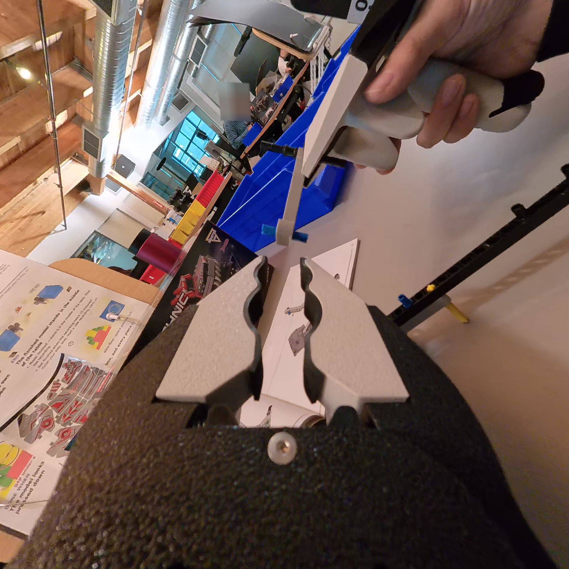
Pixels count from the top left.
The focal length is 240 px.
Input: Figure out the depth difference between pixel (284,182) and the closer table located at (510,379)
I need it in centimetres. Just the number.
Output: 22.3
Input: How far from the camera would you say the blue pin located at (269,230) is? I need it in centimetres. Just the number.
Output: 14.2
Input: Depth reading at the grey bent liftarm located at (292,197)? I need it in centimetres. Just the number.
Output: 14.9
Input: From where this photo was taken, how far away is the black axle pin located at (276,149)? I need it in centimetres. Just the number.
Output: 15.5
